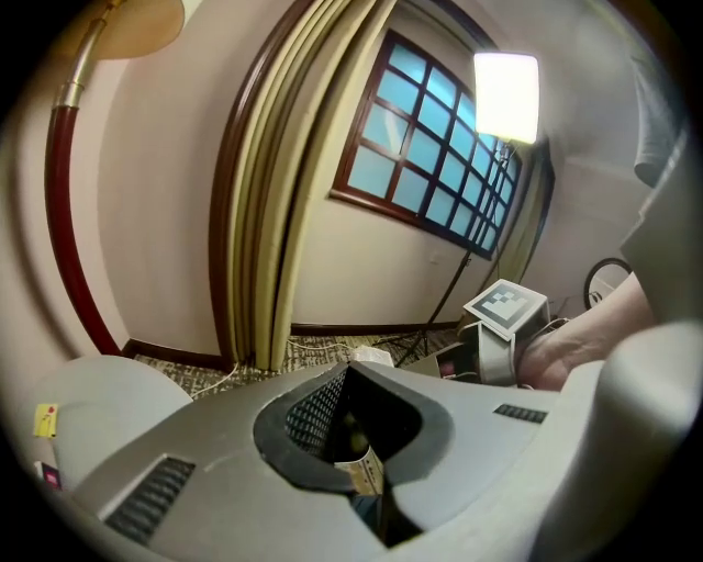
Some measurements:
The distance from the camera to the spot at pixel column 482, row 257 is 1.4 meters.
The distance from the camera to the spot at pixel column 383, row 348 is 1.2 meters.
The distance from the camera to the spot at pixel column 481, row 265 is 1.5 meters.
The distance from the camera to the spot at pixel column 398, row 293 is 1.2 meters.
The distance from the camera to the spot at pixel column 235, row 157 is 0.4 meters.
